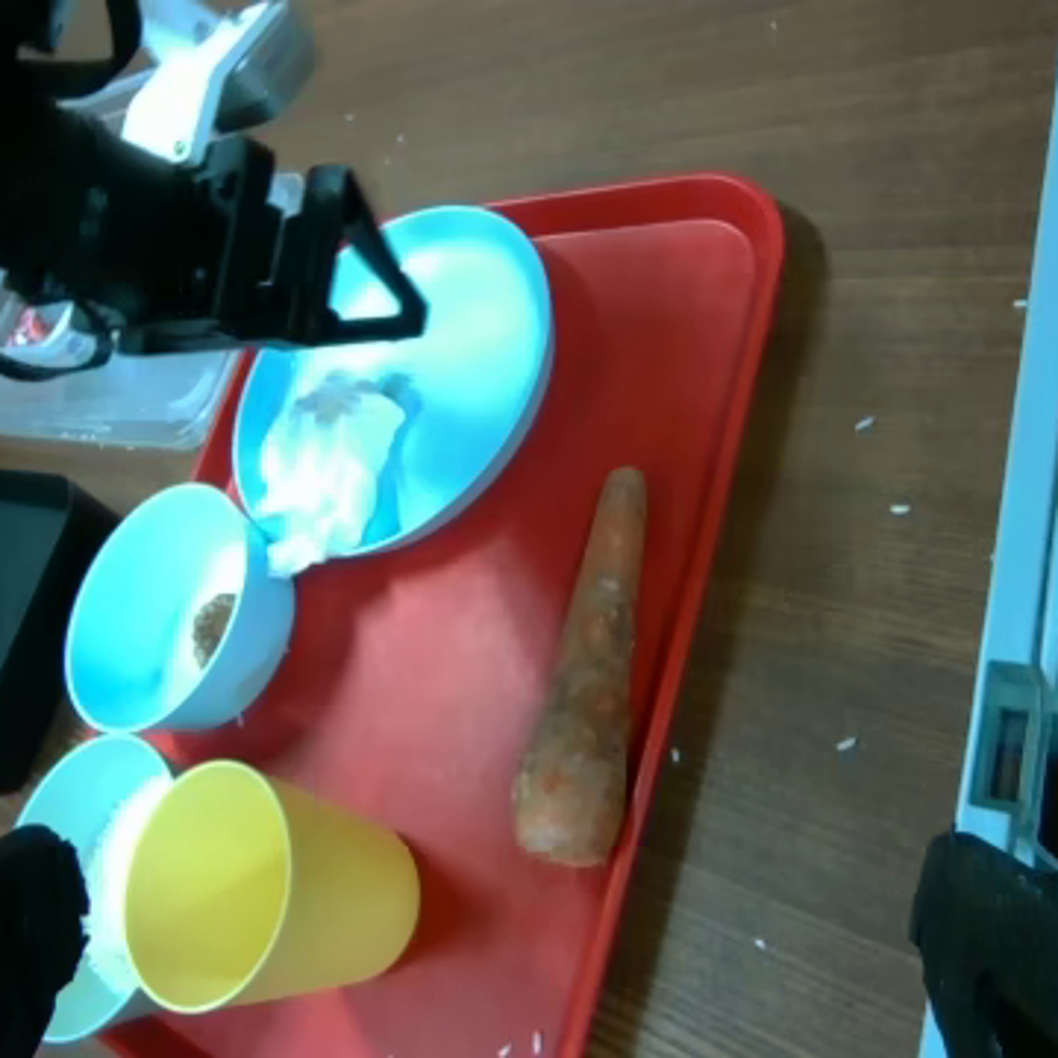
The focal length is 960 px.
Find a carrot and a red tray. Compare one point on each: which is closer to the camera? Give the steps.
Carrot: pixel (571, 777), depth ≈ 30.1 cm
Red tray: pixel (395, 709), depth ≈ 39.2 cm
Depths: 30.1 < 39.2
Closer: carrot
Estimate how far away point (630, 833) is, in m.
0.30
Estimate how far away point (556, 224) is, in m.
0.45
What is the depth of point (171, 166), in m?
0.32
